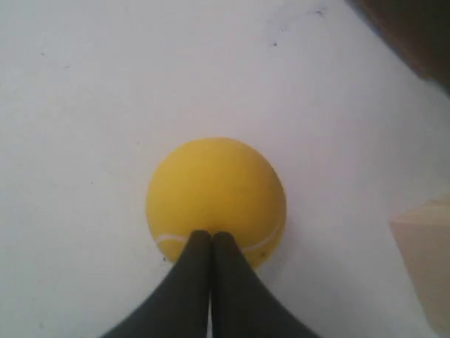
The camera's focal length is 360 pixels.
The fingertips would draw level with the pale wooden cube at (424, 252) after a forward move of 4.9cm.
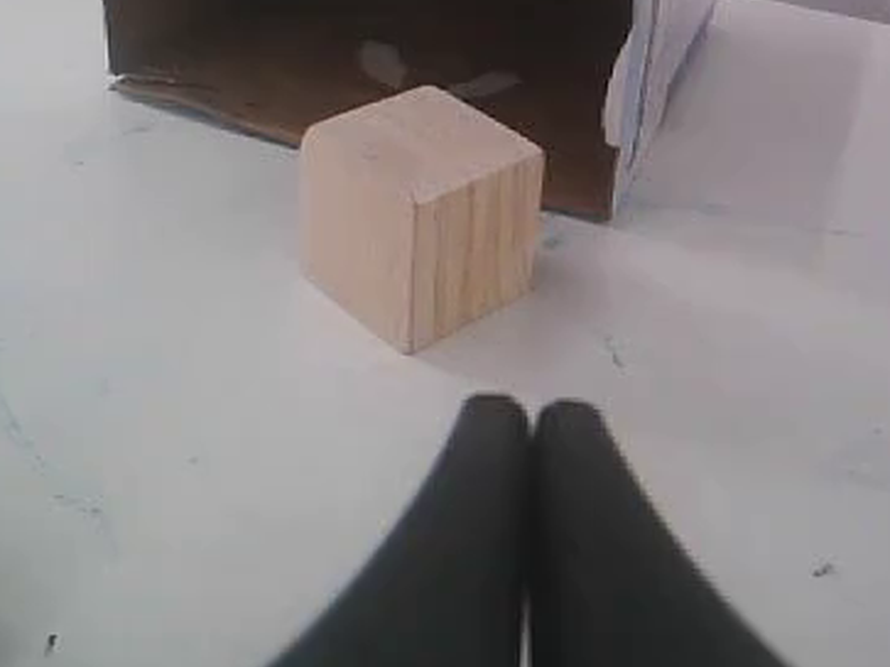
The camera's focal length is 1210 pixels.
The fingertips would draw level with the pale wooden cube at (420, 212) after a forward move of 25.0cm.
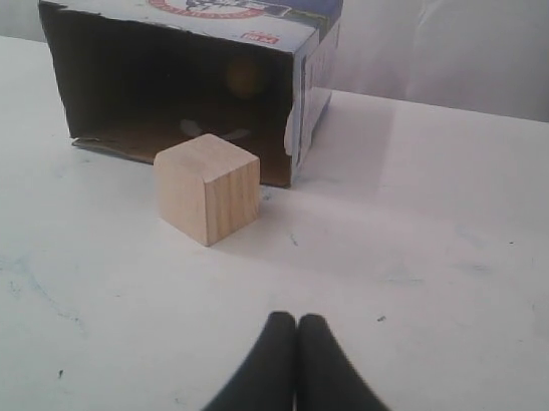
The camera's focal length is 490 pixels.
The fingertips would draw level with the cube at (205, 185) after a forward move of 25.0cm.
